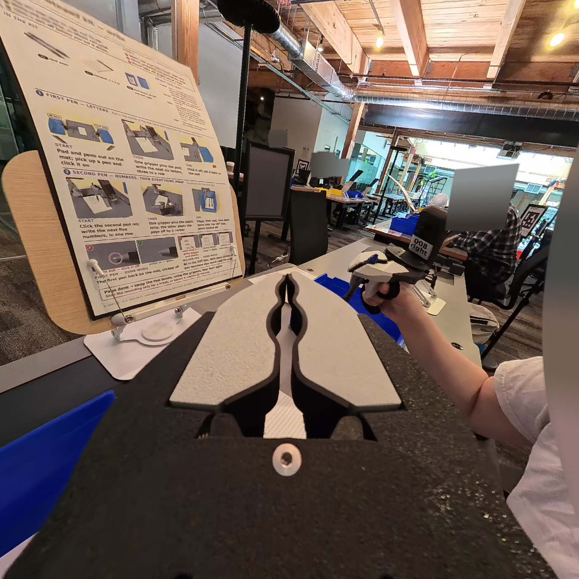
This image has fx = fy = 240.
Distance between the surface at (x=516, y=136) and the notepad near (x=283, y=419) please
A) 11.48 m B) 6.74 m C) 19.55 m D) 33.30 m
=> B
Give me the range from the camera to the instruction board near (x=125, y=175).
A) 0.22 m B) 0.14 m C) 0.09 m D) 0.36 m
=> D
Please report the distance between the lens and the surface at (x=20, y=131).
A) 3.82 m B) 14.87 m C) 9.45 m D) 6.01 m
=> A
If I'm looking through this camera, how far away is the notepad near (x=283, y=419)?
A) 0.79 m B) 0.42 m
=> B
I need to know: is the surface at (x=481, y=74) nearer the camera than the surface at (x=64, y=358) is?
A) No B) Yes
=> A
